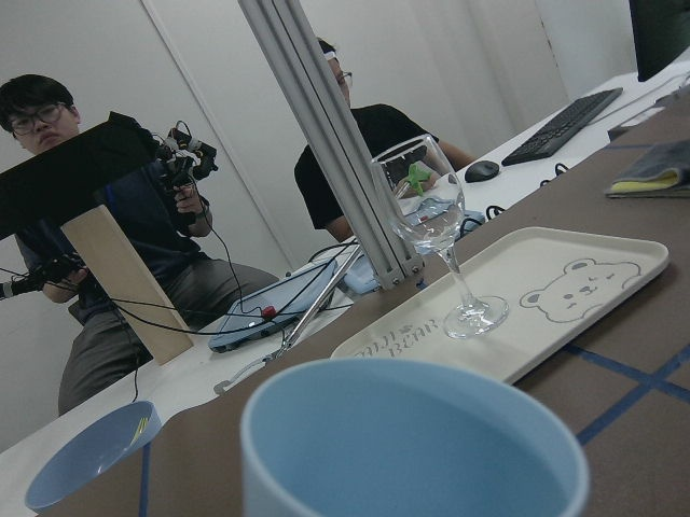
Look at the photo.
Which is farther out, pixel x=171, y=103 or pixel x=237, y=459? Tell me briefly. Pixel x=171, y=103 is further.
Can you tell how far pixel x=526, y=250 is from the camera? Tell me briefly. I'd estimate 56.8 centimeters.
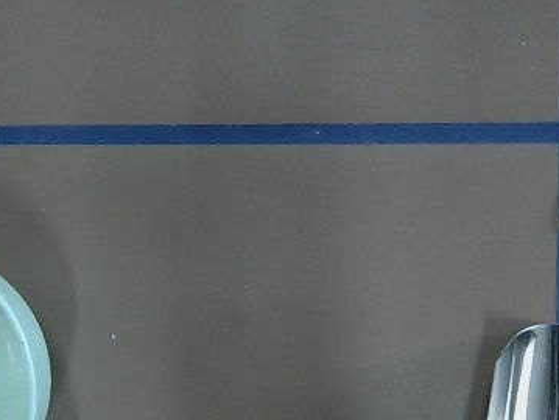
Can you tell how far pixel x=304, y=419 is from the camera? Tell me briefly. I'd estimate 34.8 centimeters.
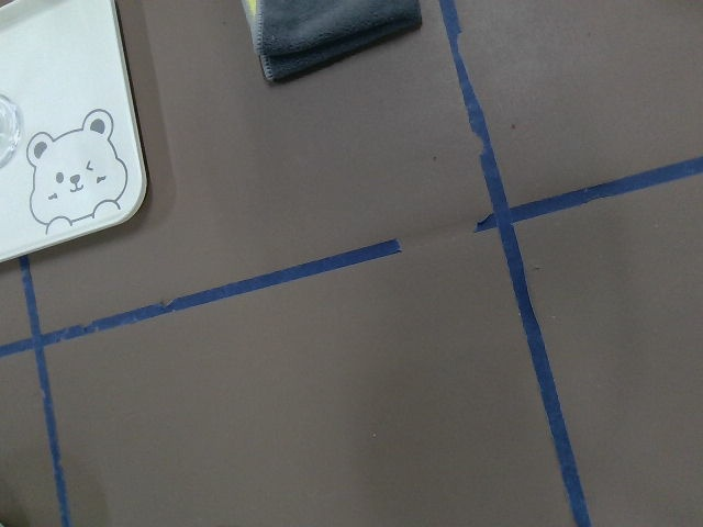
Can you tell how far pixel x=494, y=412 is from the camera? Tell me briefly. I'd estimate 33.3 centimeters.
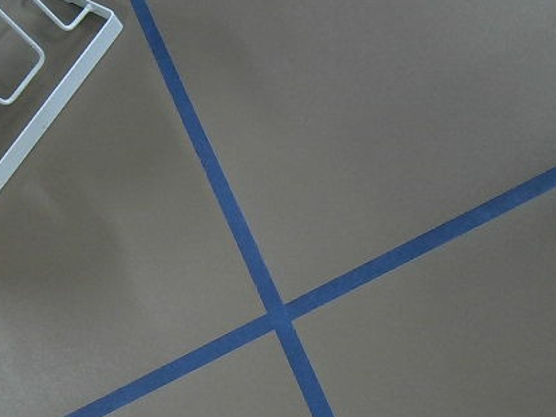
Can you tell how far pixel x=306, y=396 is from the camera? Tell me briefly. I'd estimate 30.9 centimeters.
